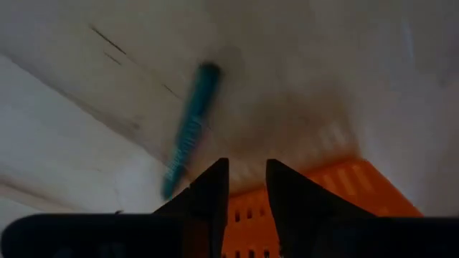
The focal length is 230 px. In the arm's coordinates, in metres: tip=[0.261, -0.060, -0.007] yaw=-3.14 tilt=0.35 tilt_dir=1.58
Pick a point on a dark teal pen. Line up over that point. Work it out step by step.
Dark teal pen: at (191, 129)
Spot straight below the gripper: (251, 156)
Offset right in the picture: about -0.027 m
Offset up in the picture: about 0.022 m
Picture right, in the arm's axes = (cos(yaw), sin(yaw)) = (cos(-3.14), sin(-3.14)) = (-1.000, -0.002)
Picture up, in the arm's axes = (-sin(yaw), cos(yaw)) = (0.002, -1.000)
Move = offset right * picture right + offset up * picture up = -0.027 * (-1.000, -0.002) + 0.022 * (0.002, -1.000) = (0.027, -0.022) m
New position = tip + move = (0.261, -0.060) + (0.027, -0.022) = (0.288, -0.082) m
Distance to move = sqrt(0.027^2 + (-0.022)^2) = 0.035 m
Lined up to begin with (within 0.02 m)? 0.035 >= 0.02, so no
